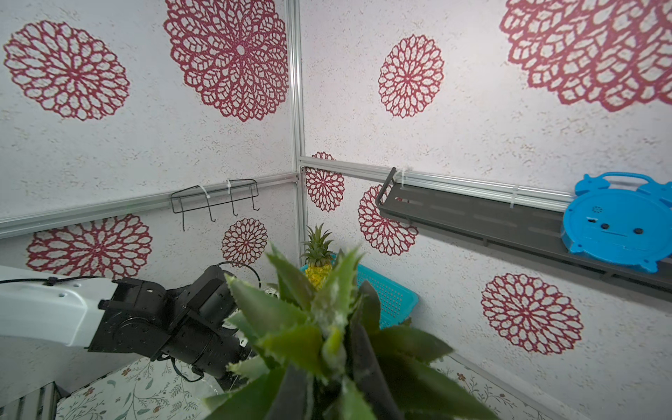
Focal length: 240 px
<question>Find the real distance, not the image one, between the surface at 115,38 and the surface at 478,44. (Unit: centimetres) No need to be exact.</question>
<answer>I get 78 centimetres.</answer>
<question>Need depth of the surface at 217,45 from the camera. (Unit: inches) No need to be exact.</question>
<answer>About 26 inches.</answer>
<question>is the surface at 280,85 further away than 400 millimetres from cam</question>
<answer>yes</answer>
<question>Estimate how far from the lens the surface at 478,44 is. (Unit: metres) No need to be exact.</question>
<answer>Looks like 0.47 metres.</answer>
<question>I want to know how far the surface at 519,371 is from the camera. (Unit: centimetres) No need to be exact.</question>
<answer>Looks like 55 centimetres.</answer>
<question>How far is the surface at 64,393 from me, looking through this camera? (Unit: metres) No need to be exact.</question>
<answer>0.57 metres or so.</answer>
